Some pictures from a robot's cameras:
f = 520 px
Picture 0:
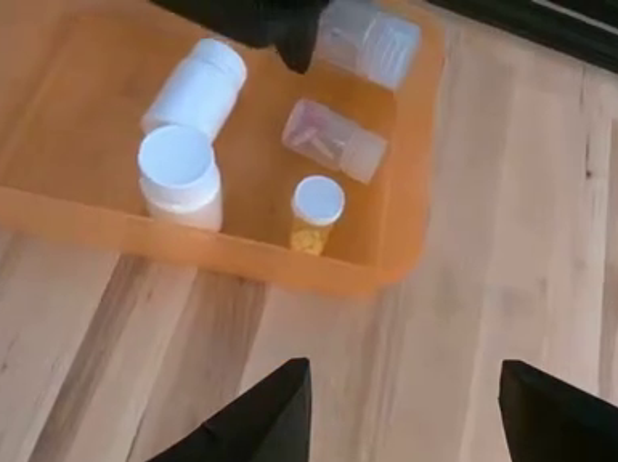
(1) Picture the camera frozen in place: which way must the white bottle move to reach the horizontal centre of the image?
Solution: right
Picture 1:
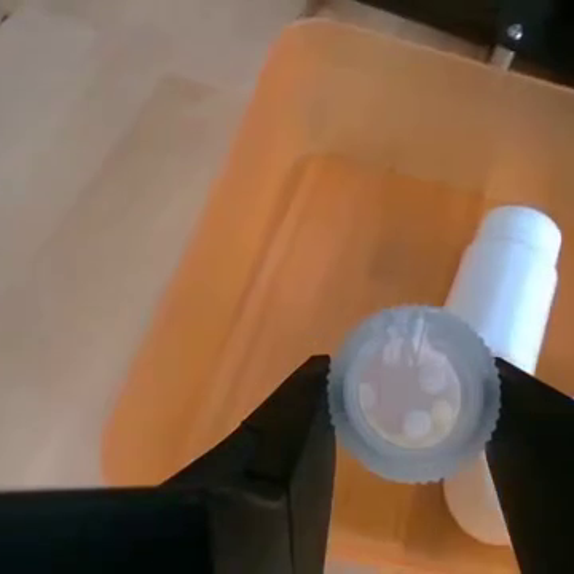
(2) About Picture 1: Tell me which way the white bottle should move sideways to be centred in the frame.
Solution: left
